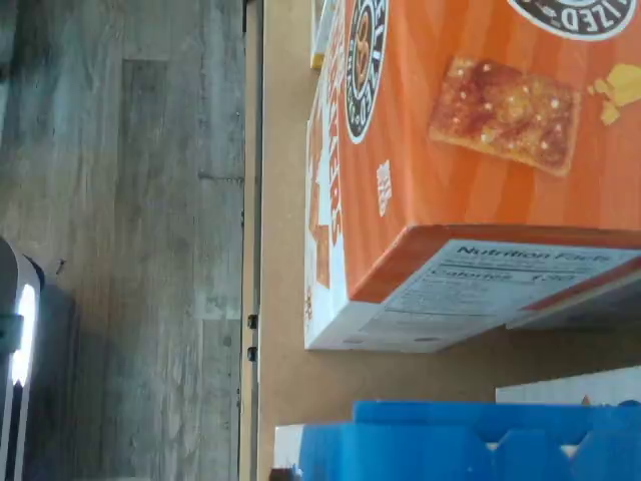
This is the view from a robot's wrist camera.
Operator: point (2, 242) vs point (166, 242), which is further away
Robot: Point (166, 242).
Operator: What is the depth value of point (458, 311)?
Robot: 220 mm.
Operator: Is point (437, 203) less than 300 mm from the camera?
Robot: Yes.
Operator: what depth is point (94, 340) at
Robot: 998 mm.
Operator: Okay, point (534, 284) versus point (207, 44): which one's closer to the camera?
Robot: Point (534, 284).
